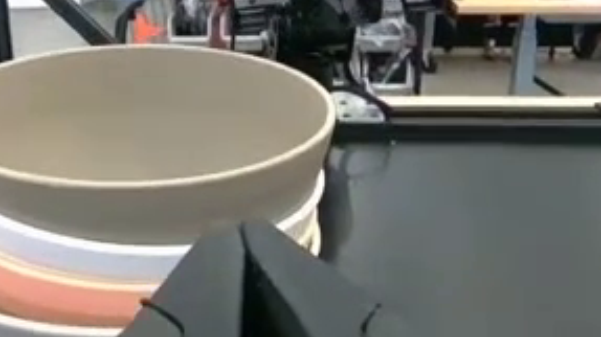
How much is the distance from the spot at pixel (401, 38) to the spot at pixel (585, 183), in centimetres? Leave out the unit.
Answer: 174.1
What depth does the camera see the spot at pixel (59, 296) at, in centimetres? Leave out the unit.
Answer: 19.6
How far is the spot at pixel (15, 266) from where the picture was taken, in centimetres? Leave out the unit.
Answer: 19.6
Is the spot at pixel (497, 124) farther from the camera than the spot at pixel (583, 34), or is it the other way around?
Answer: spot at pixel (583, 34)
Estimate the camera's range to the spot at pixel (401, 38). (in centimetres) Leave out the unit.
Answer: 232.8
